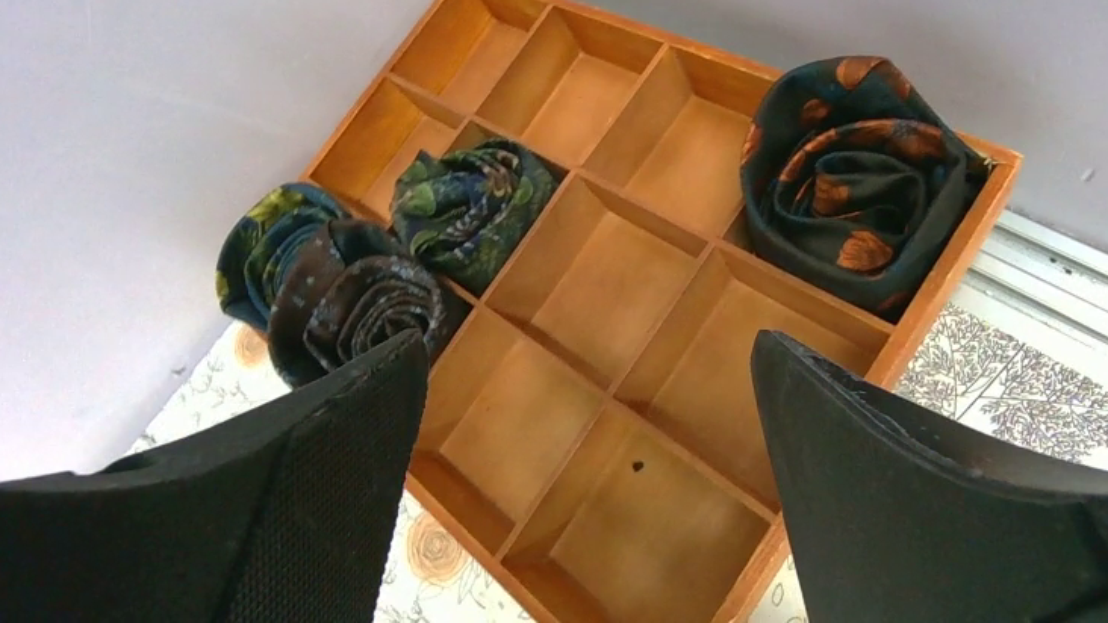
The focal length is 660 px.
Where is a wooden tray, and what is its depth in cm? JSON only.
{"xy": [591, 471], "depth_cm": 30.5}
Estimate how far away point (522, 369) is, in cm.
35.1
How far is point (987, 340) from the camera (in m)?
0.279
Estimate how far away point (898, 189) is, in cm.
26.8
